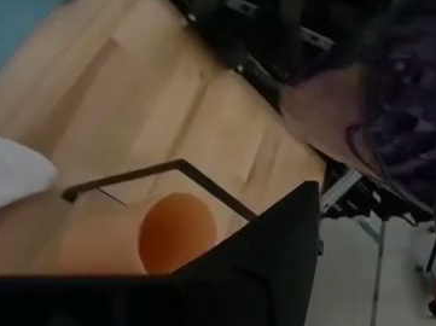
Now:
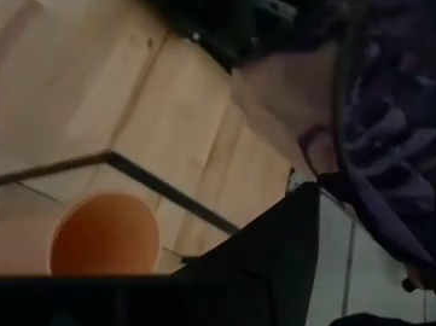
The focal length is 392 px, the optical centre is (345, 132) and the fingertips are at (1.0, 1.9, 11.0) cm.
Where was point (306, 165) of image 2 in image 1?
[353, 155]
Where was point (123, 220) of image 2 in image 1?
[188, 217]
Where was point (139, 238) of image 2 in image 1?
[201, 232]
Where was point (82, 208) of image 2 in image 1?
[161, 203]
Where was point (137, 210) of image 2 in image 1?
[199, 210]
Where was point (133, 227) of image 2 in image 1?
[196, 224]
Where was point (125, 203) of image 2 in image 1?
[191, 202]
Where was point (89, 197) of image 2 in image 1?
[165, 196]
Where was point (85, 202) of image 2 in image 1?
[160, 200]
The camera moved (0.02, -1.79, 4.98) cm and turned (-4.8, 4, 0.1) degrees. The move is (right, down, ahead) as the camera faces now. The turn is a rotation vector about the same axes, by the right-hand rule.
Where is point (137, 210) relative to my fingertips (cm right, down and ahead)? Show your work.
Match in image 1: (199, 210)
Lens distortion: small
Corrected for the turn = (199, 210) rotated by (4.8, -4, -0.1) degrees = (169, 178)
Shift in x = 169 - 137 = 32 px
Pixels from centre = 169 - 345 = -176 px
Depth = (focal length * move right - pixels from centre * move ahead) / shift = (392 * 0.02 - (-176) * 4.98) / 32 = (7.84 - (-876.48)) / 32 = 884.32 / 32 = 27.6 cm
Right of the camera: about -14.8 cm
Down from the camera: about 5.5 cm
Offset = (right, down, depth) - fingertips = (-14.8, 5.5, 27.6) - (1.0, 1.9, 11.0) = (-15.8, 3.6, 16.6) cm
Would the fingertips close on that exact spot? no
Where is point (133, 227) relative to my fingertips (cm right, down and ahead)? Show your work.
Match in image 1: (196, 224)
Lens distortion: small
Corrected for the turn = (196, 224) rotated by (4.8, -4, -0.1) degrees = (167, 192)
Shift in y = 192 - 227 = -35 px
Pixels from centre = 192 - 132 = 60 px
Depth = (focal length * move down - pixels from centre * move ahead) / shift = (392 * (-1.79) - 60 * 4.98) / (-35) = (-701.68 - 298.8) / (-35) = -1000.48 / (-35) = 28.6 cm
Right of the camera = (x - centre x) * depth / focal length = (133 - 345) * 28.6 / 392 = -15.5 cm
Down from the camera = (y - centre y) * depth / focal length = (227 - 132) * 28.6 / 392 = 6.9 cm
Offset = (right, down, depth) - fingertips = (-15.5, 6.9, 28.6) - (1.0, 1.9, 11.0) = (-16.5, 5.0, 17.6) cm
Would the fingertips close on that exact spot? no
